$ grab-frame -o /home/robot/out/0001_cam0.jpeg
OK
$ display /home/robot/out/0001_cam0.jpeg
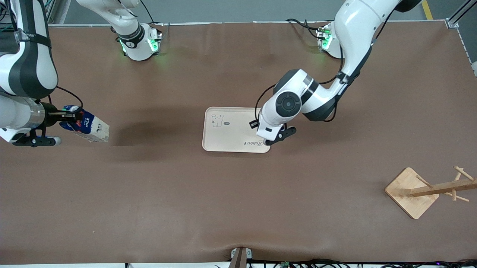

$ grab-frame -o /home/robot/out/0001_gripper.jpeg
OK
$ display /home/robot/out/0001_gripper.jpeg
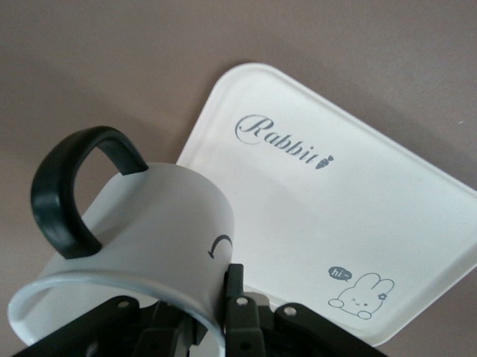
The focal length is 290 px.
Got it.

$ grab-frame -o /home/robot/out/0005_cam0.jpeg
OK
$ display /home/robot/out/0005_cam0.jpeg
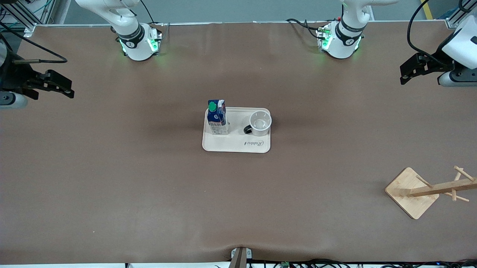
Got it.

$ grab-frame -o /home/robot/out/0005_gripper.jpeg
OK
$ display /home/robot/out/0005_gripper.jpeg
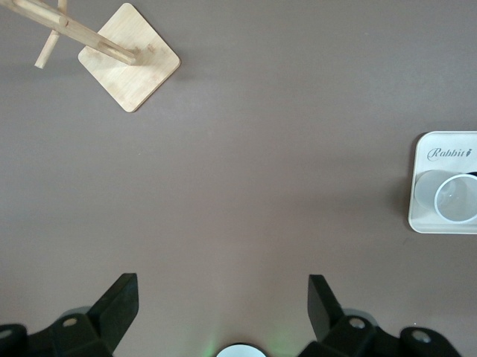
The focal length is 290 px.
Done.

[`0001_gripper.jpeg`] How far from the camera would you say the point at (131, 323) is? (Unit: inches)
4.1
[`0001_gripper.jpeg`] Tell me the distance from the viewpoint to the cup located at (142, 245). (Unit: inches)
4.9
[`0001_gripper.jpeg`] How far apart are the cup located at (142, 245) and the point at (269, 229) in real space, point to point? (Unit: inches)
6.6
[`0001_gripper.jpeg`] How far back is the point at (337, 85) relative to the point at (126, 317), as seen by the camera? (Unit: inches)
4.6
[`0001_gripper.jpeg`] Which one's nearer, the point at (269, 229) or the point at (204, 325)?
point at (204, 325)
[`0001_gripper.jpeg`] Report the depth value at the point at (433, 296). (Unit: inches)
12.1
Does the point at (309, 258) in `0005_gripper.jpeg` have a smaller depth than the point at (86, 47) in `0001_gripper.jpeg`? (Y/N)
N
